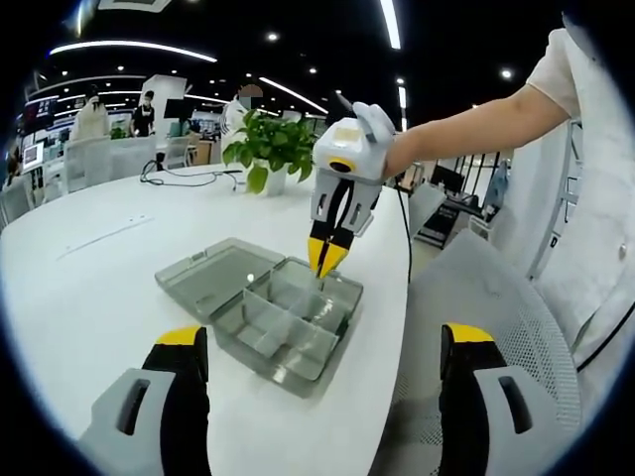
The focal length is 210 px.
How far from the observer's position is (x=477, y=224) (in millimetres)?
2005

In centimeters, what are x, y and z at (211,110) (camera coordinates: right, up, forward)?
(-281.8, 322.2, 407.5)

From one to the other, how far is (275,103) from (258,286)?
19.539 ft

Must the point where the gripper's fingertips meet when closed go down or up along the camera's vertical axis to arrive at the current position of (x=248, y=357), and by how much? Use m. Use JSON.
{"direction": "down", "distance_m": 0.046}

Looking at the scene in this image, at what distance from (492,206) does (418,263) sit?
4.408 feet

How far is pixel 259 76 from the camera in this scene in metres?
3.686

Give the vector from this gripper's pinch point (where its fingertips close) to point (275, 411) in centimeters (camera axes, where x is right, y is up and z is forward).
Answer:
(-4.5, -9.6, 1.8)

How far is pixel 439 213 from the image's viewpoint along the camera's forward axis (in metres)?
2.641

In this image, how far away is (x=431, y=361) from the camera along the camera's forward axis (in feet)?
0.658

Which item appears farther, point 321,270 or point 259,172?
point 259,172

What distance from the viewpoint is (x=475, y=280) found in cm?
23.6

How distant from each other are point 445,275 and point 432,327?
97 millimetres

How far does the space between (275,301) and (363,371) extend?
5.67 inches

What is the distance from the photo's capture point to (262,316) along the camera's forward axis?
0.207 meters

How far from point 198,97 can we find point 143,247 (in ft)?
18.856

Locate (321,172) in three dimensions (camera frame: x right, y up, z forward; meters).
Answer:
(0.000, 0.077, 0.241)

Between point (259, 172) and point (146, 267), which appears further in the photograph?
point (259, 172)

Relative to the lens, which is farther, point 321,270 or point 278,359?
point 321,270

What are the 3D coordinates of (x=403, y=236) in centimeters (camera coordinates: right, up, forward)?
(25.6, 0.1, 62.8)

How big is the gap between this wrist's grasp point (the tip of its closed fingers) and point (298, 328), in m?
0.085

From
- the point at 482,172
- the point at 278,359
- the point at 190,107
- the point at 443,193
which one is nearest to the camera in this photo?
the point at 278,359

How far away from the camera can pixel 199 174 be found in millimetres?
854

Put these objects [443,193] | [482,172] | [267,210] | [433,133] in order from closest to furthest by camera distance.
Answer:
[433,133]
[267,210]
[443,193]
[482,172]

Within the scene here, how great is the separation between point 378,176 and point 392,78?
4.390 m

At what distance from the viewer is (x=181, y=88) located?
324.7 cm

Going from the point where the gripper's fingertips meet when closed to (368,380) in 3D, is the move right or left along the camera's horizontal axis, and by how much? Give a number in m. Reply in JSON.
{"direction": "right", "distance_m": 0.046}

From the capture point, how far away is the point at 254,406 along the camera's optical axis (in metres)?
0.133
